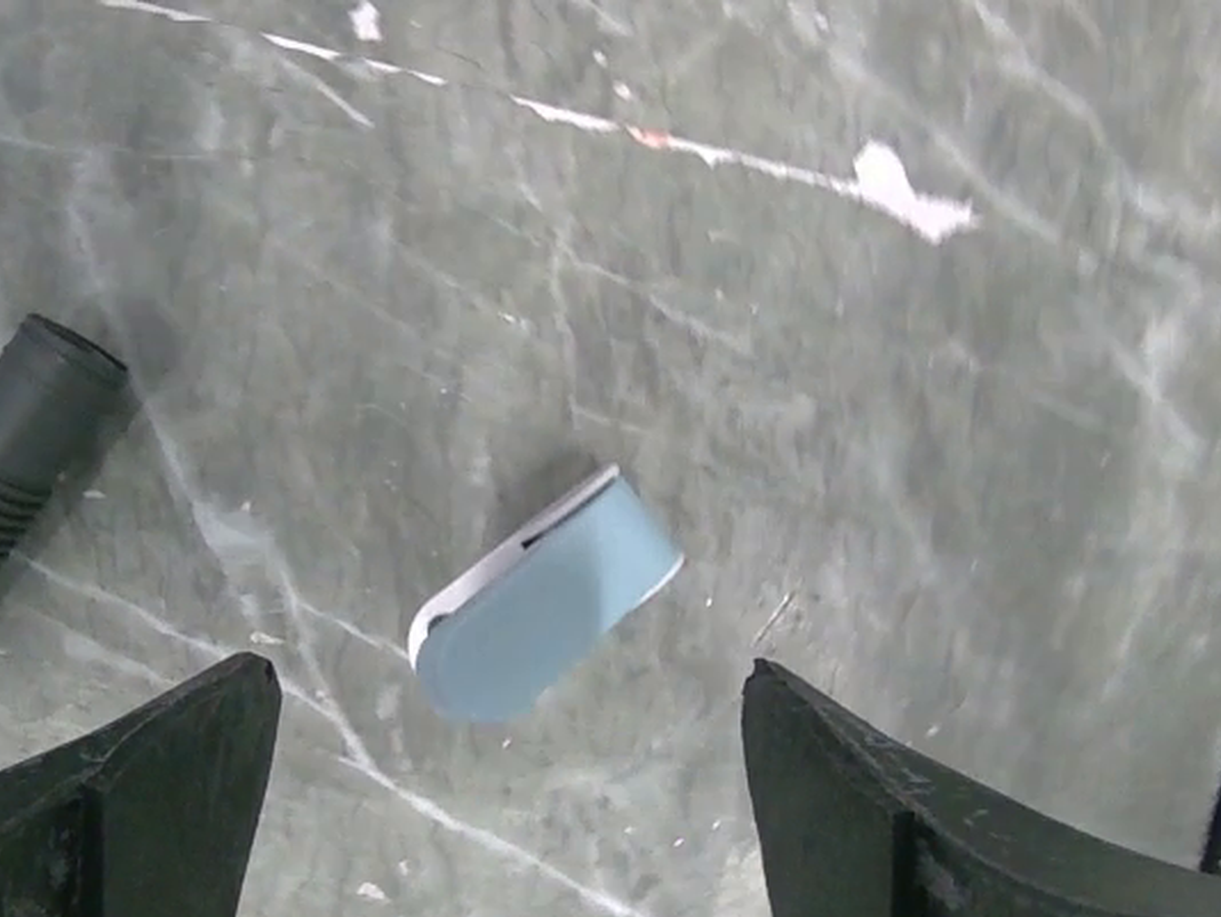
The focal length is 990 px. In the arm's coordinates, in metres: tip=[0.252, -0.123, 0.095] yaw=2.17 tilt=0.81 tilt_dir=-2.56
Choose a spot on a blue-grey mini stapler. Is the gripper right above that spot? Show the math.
Blue-grey mini stapler: at (517, 618)
Going straight down, the gripper lands at: (510, 626)
Offset right in the image: about 0.002 m
Offset up in the image: about 0.001 m
Image right, in the arm's axes = (cos(yaw), sin(yaw)) = (cos(2.17), sin(2.17)) = (-0.564, 0.826)
Image up, in the arm's axes = (-sin(yaw), cos(yaw)) = (-0.826, -0.564)
Move = offset right * image right + offset up * image up = 0.002 * (-0.564, 0.826) + 0.001 * (-0.826, -0.564) = (-0.002, 0.001) m
Goal = tip + move = (0.252, -0.123) + (-0.002, 0.001) = (0.250, -0.122) m
Distance to move = sqrt((-0.002)^2 + 0.001^2) = 0.002 m
Lined up (within 0.02 m)? 0.002 < 0.02, so yes
